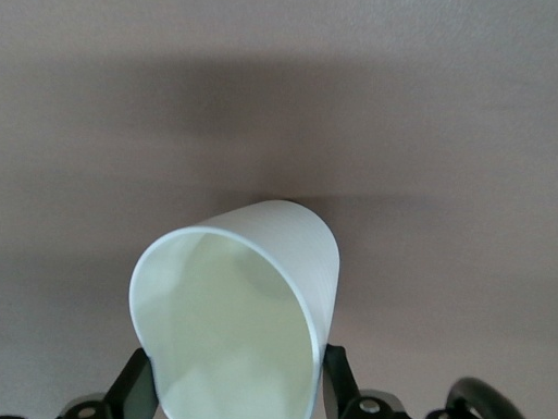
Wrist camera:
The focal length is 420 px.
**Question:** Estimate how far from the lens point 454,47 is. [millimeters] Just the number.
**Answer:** 172

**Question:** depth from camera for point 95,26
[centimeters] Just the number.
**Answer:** 18.6

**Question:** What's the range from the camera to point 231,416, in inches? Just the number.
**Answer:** 5.8

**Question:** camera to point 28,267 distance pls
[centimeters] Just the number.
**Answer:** 24.0

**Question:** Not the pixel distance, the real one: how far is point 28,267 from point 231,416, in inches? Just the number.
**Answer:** 6.5

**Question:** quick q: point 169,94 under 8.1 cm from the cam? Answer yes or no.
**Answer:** No.

